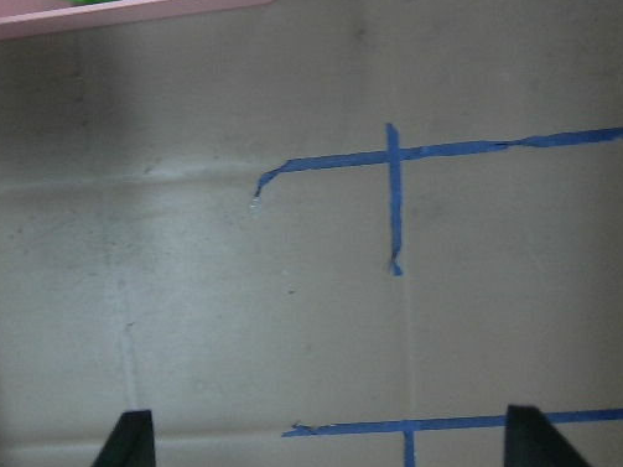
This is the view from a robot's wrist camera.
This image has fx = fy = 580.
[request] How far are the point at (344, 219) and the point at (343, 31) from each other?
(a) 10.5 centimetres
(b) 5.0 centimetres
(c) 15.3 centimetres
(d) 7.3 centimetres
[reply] c
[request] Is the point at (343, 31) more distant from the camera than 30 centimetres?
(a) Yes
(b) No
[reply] a
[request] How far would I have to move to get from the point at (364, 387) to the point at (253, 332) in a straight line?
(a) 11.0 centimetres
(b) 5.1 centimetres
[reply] a
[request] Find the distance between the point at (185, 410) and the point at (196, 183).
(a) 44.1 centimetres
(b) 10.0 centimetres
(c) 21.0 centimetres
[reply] c
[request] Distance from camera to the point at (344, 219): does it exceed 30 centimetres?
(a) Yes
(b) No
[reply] a
